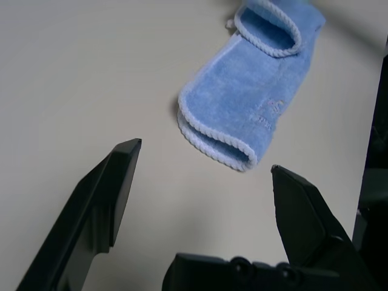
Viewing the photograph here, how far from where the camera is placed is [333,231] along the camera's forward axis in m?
0.079

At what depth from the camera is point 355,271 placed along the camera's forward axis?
70mm

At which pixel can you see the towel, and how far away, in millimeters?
[242, 115], 235 millimeters

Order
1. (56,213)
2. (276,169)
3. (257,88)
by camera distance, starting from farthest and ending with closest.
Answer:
1. (257,88)
2. (56,213)
3. (276,169)

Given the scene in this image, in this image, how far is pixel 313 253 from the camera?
84mm

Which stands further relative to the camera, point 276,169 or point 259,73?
point 259,73

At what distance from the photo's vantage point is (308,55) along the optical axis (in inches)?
12.12

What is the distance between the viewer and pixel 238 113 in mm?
236

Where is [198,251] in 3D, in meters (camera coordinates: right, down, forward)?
(0.003, 0.081, 0.185)

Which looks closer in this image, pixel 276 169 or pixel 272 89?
pixel 276 169

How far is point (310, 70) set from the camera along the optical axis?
31.0cm

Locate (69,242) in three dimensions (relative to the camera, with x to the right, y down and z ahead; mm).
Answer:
(-33, 25, 63)

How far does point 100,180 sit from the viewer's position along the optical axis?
84 mm

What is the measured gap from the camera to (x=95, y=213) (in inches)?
3.02

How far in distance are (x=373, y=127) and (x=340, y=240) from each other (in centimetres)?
25.3

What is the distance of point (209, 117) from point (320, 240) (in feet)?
0.518

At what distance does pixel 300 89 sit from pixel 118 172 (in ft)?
0.874

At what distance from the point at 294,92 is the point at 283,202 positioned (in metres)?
0.204
